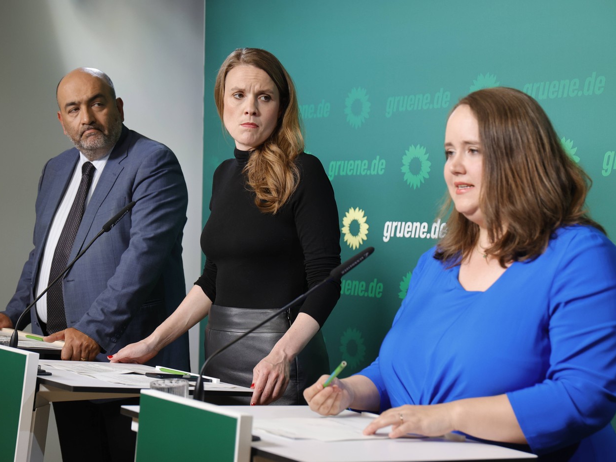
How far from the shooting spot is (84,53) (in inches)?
168

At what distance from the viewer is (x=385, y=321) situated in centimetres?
323

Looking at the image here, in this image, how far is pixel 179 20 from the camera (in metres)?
4.54

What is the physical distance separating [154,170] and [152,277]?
17.3 inches

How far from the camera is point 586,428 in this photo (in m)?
1.31

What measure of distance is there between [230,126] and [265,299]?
1.92ft

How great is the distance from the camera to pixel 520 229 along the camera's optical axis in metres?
1.45

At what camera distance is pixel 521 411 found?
4.25ft

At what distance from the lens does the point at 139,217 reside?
2.70m

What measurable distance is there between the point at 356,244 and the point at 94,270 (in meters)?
1.25

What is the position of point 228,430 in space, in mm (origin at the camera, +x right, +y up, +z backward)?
(-125, -312, -1095)

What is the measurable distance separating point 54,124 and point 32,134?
0.14 m

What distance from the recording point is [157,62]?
4.50 metres

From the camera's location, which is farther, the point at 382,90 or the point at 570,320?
the point at 382,90

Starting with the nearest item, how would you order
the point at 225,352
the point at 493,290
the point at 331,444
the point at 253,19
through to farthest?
1. the point at 331,444
2. the point at 493,290
3. the point at 225,352
4. the point at 253,19

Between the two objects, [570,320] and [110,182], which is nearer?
[570,320]

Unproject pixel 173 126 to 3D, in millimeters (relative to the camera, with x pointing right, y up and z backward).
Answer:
(-864, 675, -4506)

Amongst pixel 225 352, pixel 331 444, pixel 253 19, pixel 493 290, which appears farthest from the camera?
pixel 253 19

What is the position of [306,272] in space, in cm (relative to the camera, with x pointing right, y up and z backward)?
(-1, -13, -213)

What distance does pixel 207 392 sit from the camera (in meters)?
1.67

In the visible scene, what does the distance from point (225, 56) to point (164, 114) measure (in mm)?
545

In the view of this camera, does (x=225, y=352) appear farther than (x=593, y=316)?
Yes

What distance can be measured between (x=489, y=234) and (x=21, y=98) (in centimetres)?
338
